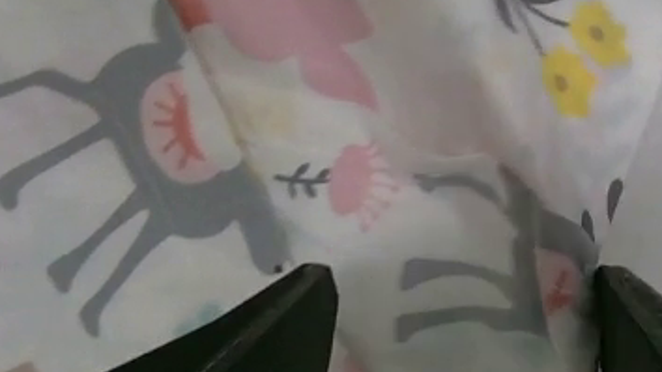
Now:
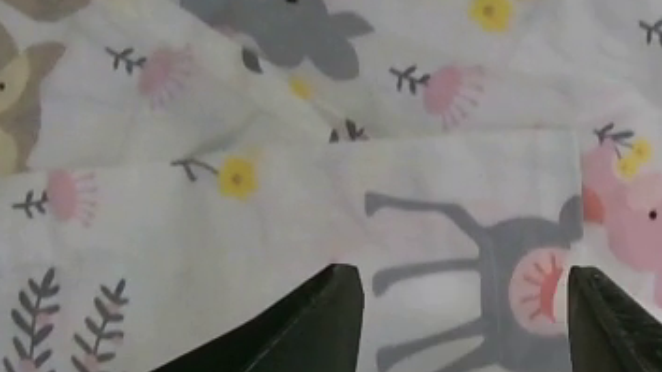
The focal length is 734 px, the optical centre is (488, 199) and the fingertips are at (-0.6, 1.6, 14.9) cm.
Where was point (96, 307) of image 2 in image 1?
out of view
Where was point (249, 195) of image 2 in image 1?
out of view
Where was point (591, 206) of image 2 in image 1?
[188, 5]
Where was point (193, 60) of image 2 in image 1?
out of view
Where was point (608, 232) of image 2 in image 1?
[223, 29]
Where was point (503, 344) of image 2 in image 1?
[170, 211]
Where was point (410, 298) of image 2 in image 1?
[50, 196]
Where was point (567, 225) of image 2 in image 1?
[167, 40]
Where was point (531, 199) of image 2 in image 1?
[118, 26]
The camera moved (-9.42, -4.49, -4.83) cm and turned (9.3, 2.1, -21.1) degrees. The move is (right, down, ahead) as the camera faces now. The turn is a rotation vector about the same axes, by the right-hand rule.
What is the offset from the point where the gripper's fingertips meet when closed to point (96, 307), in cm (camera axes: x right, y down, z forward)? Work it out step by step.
In image 1: out of view, so can't triangulate
Depth ≈ 24.7 cm
Right of the camera = (x - centre x) × depth / focal length = (96 - 488) × 24.7 / 734 = -13.2 cm
Down from the camera = (y - centre y) × depth / focal length = (307 - 199) × 24.7 / 734 = 3.6 cm
From the fingertips = (right, down, depth) - fingertips = (-13.2, 3.6, 24.7) - (-0.6, 1.6, 14.9) = (-12.6, 2.0, 9.8) cm
Between the fingers? no
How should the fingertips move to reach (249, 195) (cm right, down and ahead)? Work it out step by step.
In image 1: out of view, so can't triangulate
Depth ≈ 24.3 cm
Right of the camera = (x - centre x) × depth / focal length = (249 - 488) × 24.3 / 734 = -7.9 cm
Down from the camera = (y - centre y) × depth / focal length = (195 - 199) × 24.3 / 734 = -0.1 cm
From the fingertips = (right, down, depth) - fingertips = (-7.9, -0.1, 24.3) - (-0.6, 1.6, 14.9) = (-7.3, -1.7, 9.4) cm
Between the fingers? no
